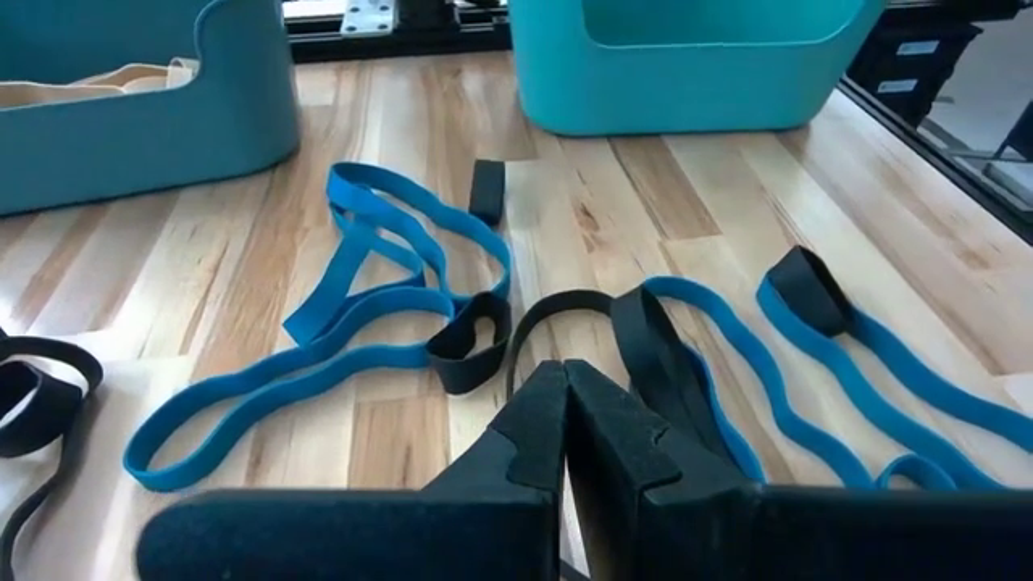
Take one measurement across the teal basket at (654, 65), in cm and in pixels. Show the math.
Real span ≈ 23.7 cm
Edge pixels: (517, 67), (846, 67)
Apparent span = 846 − 517 = 329 px
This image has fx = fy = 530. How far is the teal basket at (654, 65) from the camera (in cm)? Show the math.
Depth = focal length × real span ÷ apparent span = 530 × 23.7 ÷ 329 = 38.2 cm
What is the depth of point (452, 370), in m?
0.238
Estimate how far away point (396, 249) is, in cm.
30.6
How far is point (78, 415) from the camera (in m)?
0.235
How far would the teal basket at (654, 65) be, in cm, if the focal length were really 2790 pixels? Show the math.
Depth = focal length × real span ÷ apparent span = 2790 × 23.7 ÷ 329 = 201.0 cm
